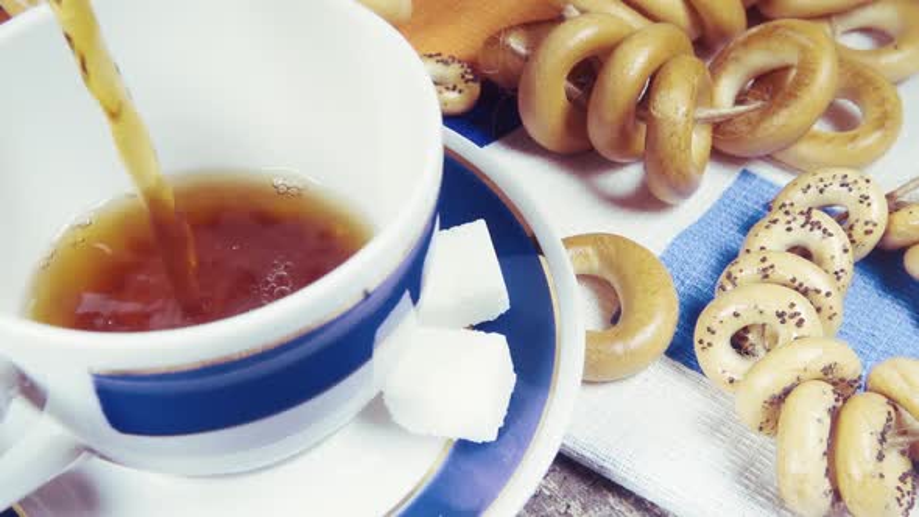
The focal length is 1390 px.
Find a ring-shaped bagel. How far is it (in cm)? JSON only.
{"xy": [634, 304], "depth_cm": 38.4}
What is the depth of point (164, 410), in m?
0.255
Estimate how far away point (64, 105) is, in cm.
31.3
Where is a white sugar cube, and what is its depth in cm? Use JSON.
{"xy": [452, 383], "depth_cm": 30.2}
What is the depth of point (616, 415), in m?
0.372
